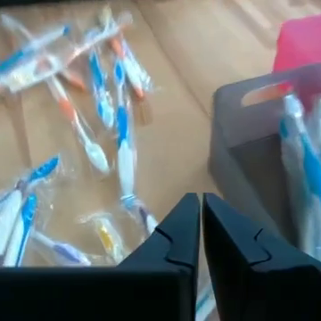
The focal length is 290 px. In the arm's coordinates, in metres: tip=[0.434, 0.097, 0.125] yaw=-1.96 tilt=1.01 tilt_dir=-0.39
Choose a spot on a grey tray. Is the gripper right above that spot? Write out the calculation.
Grey tray: at (250, 167)
Spot straight below the gripper: (191, 290)
Error right in the image ≈ 0.060 m
Error up in the image ≈ 0.113 m
Image right, in the arm's axes = (cos(yaw), sin(yaw)) = (cos(-1.96), sin(-1.96)) = (-0.379, -0.925)
Image up, in the arm's axes = (-sin(yaw), cos(yaw)) = (0.925, -0.379)
Move = error right × image right + error up × image up = 0.060 × (-0.379, -0.925) + 0.113 × (0.925, -0.379) = (0.082, -0.098) m
Goal = tip + move = (0.434, 0.097) + (0.082, -0.098) = (0.516, -0.001) m
Length of the move = √(0.082² + (-0.098)²) = 0.128 m
Lined up (within 0.02 m)? 0.128 ≥ 0.02, so no
